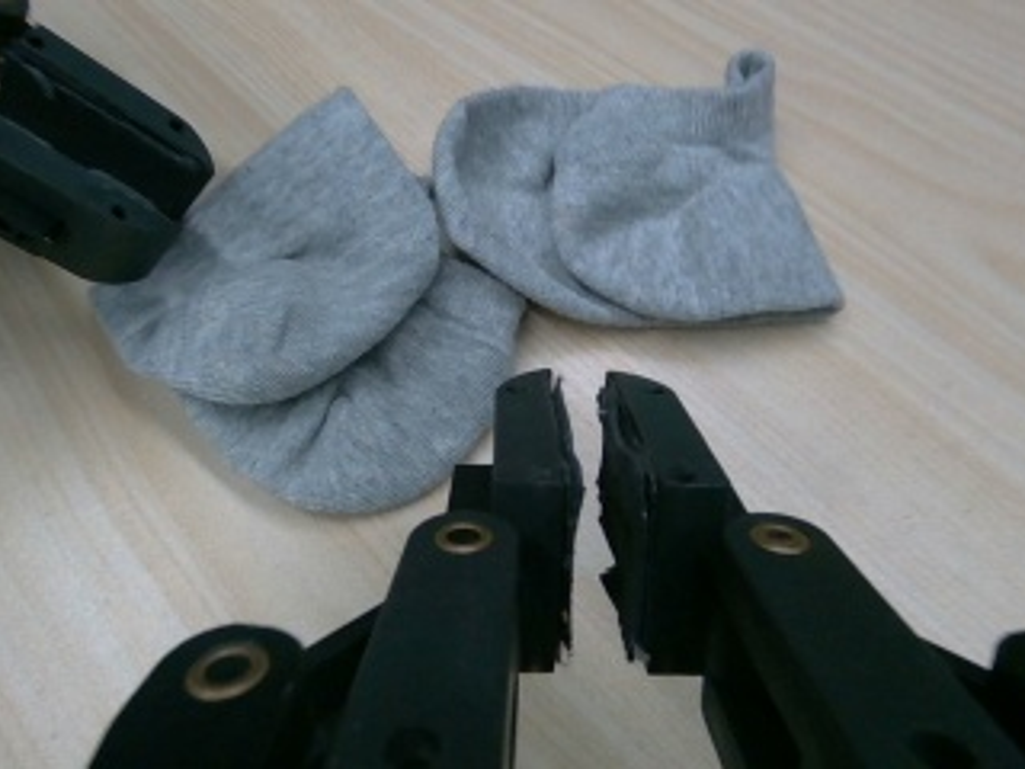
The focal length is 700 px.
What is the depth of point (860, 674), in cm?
4.8
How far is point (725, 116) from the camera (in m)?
0.178
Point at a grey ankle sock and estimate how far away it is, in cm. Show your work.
Position in the image: (289, 280)
Endpoints: (161, 378), (409, 170)
Apparent span = √((409 - 161)² + (378 - 170)²) = 324 px
Physical span ≈ 7.4 cm
Distance from the camera = focal length × physical span / apparent span = 700 × 7.4 / 324 = 16.0 cm
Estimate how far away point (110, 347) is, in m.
0.165
